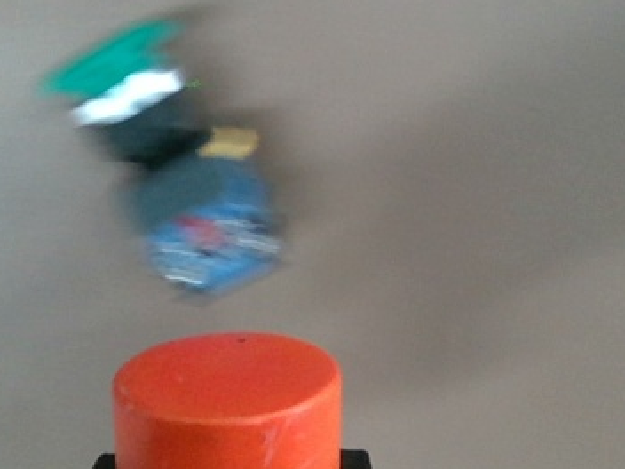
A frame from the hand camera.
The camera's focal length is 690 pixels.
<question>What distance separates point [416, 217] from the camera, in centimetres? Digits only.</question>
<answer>23.0</answer>
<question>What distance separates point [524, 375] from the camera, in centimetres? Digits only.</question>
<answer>25.3</answer>
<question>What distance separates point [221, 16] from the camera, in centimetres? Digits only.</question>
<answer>20.5</answer>
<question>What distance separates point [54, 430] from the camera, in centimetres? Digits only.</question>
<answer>25.4</answer>
